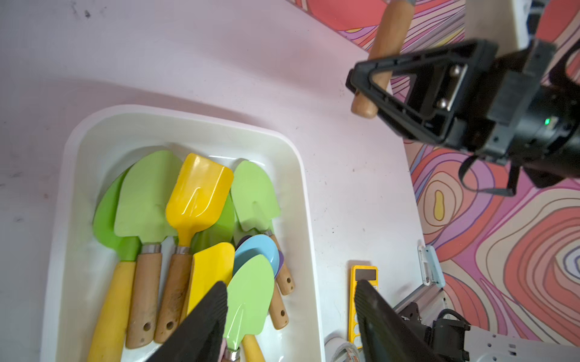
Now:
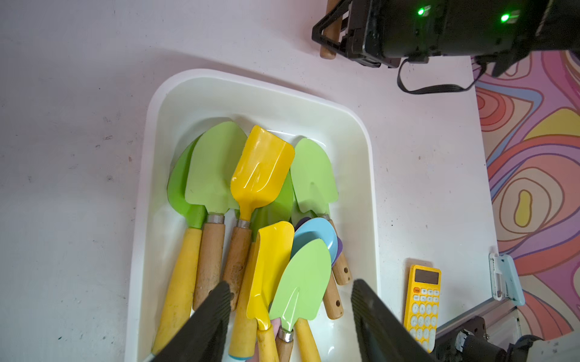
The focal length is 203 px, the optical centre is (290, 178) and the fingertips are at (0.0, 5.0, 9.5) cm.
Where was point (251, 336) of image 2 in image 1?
out of view
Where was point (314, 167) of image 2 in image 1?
[255, 187]
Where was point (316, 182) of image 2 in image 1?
[258, 200]
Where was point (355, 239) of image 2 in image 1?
[296, 251]
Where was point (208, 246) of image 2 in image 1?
[143, 278]
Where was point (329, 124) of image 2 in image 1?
[267, 147]
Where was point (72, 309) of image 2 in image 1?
out of view
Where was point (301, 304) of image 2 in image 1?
[247, 320]
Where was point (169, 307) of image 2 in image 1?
[95, 350]
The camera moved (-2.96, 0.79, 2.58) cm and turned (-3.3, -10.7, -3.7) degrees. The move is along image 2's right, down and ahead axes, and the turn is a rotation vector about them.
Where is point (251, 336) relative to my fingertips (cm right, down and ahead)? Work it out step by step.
Match in image 1: out of view, so can't triangulate
Estimated depth ≈ 19.7 cm
Right of the camera ≈ -3.8 cm
Down from the camera ≈ 14.5 cm
From the fingertips = (right, down, depth) − fingertips = (-3.8, 14.5, 19.7) − (0.0, 5.0, 9.5) = (-3.8, 9.5, 10.2) cm
Between the fingers? no
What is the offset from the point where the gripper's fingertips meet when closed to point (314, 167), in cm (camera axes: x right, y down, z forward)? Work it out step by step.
Match in image 1: (255, 187)
Lens distortion: small
With the camera's turn undone = (255, 187) rotated by (3.3, 10.7, 3.7) degrees = (293, 174)
Shift in x = 293 − 314 = -21 px
Pixels from centre = 293 − 290 = 3 px
Depth = (focal length × move right − pixels from centre × move ahead) ÷ shift = (203 × (-2.96) − 3 × 2.58) ÷ (-21) = (-600.88 − 7.74) ÷ (-21) = -608.62 ÷ (-21) = 29.0 cm
Right of the camera ≈ 3.4 cm
Down from the camera ≈ -1.4 cm
From the fingertips = (right, down, depth) − fingertips = (3.4, -1.4, 29.0) − (0.0, 5.0, 9.5) = (3.4, -6.4, 19.5) cm
Between the fingers? no
